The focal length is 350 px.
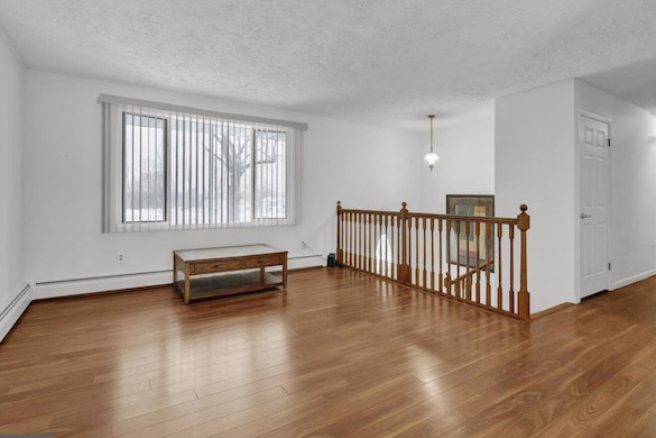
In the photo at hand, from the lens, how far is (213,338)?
2.85 meters

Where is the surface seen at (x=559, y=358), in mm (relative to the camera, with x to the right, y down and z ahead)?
(1624, 980, 2400)

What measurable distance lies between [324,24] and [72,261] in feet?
12.3

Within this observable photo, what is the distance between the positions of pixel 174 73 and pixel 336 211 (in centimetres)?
316

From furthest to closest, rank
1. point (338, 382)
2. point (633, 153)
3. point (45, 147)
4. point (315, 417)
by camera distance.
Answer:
point (633, 153) > point (45, 147) > point (338, 382) > point (315, 417)

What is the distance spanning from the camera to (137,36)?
9.85 ft

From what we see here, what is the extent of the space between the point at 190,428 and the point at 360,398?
0.88 meters

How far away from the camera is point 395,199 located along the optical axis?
6795mm

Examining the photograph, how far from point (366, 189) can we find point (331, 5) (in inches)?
161

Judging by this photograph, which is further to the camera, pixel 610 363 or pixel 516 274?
pixel 516 274

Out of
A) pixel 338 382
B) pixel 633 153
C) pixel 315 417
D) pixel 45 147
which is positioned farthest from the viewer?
pixel 633 153

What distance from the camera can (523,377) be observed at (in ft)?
7.00

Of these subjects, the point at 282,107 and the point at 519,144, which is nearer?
the point at 519,144

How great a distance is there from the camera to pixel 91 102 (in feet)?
13.4

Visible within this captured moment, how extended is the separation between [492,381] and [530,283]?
2.70 metres

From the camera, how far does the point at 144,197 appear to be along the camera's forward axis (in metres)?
4.36

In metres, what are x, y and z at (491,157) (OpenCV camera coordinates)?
(2.75, -1.03, 5.78)

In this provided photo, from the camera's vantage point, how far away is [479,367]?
7.45 ft

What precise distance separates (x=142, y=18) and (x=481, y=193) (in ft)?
17.5

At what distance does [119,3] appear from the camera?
2.53 metres

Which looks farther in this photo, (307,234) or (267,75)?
(307,234)

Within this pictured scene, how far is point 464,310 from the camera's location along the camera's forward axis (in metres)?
3.44

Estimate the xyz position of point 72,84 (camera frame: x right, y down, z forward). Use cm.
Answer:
(-287, -151, 400)
